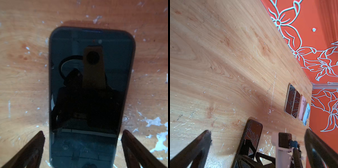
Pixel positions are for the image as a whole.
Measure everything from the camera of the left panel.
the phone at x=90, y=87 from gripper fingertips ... 2 inches
